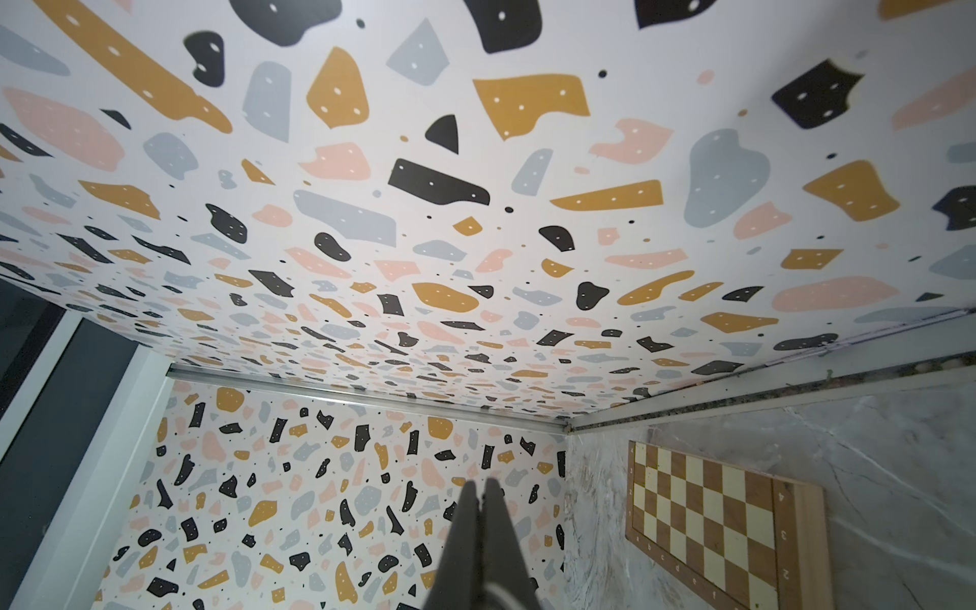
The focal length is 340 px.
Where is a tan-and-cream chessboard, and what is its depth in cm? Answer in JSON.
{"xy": [730, 526], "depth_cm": 31.1}
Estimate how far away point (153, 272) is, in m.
0.38
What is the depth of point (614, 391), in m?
0.55
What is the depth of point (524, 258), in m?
0.25
